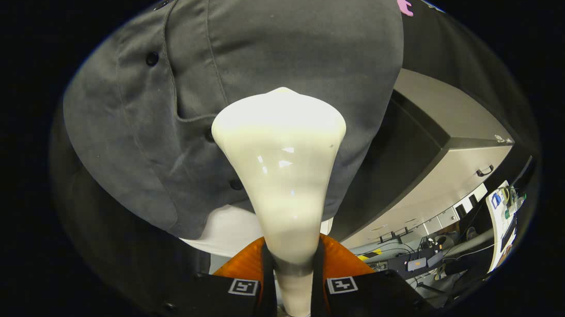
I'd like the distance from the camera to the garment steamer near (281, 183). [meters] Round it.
0.11
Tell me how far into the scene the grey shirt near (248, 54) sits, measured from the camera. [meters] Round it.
0.10
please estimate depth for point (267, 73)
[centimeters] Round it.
12
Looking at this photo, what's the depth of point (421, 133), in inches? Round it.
5
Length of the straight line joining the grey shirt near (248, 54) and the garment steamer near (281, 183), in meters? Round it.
0.11
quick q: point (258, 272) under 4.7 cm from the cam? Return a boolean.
false
